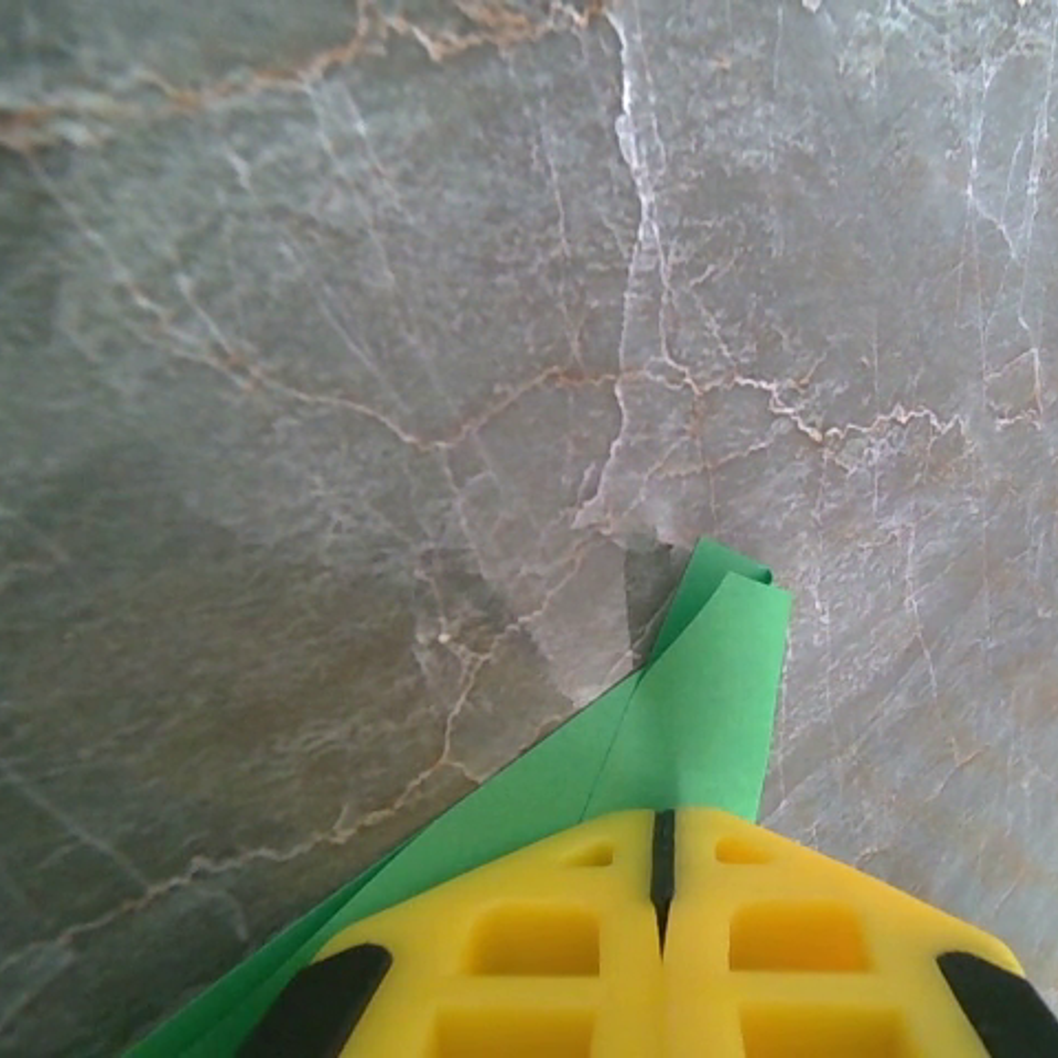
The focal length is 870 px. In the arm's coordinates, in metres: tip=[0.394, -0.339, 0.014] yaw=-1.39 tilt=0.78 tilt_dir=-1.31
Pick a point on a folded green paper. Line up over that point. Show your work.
Folded green paper: at (704, 706)
Where the gripper would land: (647, 843)
Offset right in the image ≈ 0.007 m
Offset up in the image ≈ 0.015 m
Image right, in the arm's axes = (cos(yaw), sin(yaw)) = (cos(-1.39), sin(-1.39)) = (0.180, -0.984)
Image up, in the arm's axes = (-sin(yaw), cos(yaw)) = (0.984, 0.180)
Move = offset right × image right + offset up × image up = 0.007 × (0.180, -0.984) + 0.015 × (0.984, 0.180) = (0.016, -0.004) m
Target = tip + move = (0.394, -0.339) + (0.016, -0.004) = (0.410, -0.343) m
Length of the move = √(0.016² + (-0.004)²) = 0.016 m
Lined up before the move (within 0.02 m)? 0.016 < 0.02, so yes
